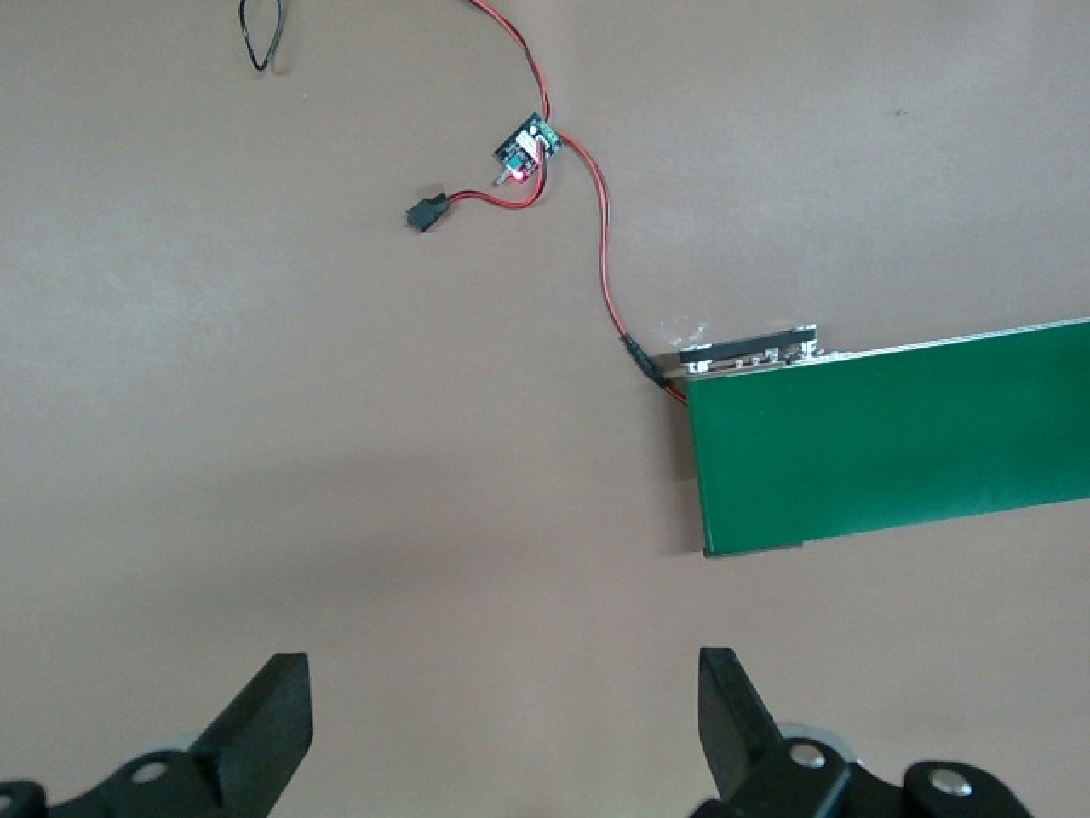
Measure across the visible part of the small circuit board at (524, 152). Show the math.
Actual size ≈ 6.6 cm
Edge pixels: (495, 182), (551, 126)
Size in the image = √((551 - 495)² + (182 - 126)²) = 79 px
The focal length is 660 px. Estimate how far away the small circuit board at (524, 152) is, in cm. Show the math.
Depth = focal length × actual size / size in the image = 660 × 6.6 / 79 = 55.1 cm
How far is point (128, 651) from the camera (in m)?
0.645
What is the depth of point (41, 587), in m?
0.633
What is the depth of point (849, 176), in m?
0.573
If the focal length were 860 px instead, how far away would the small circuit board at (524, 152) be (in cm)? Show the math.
Depth = focal length × actual size / size in the image = 860 × 6.6 / 79 = 71.8 cm
